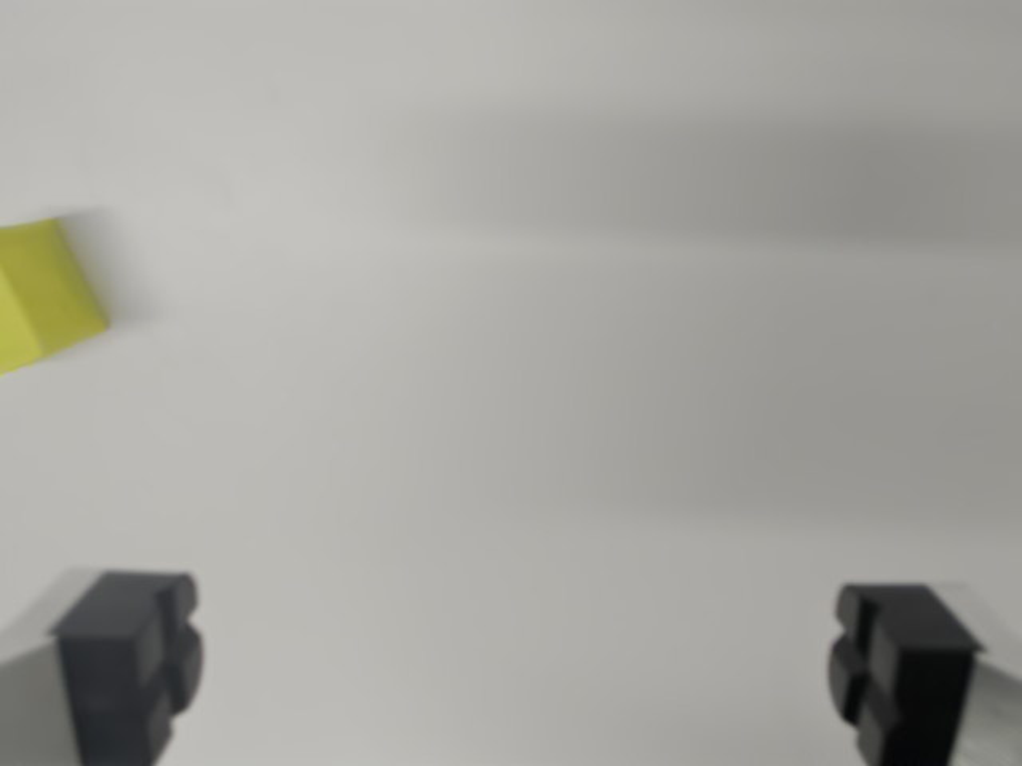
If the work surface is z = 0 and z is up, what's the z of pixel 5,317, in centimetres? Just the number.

5.0

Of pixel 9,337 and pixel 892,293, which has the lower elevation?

pixel 892,293

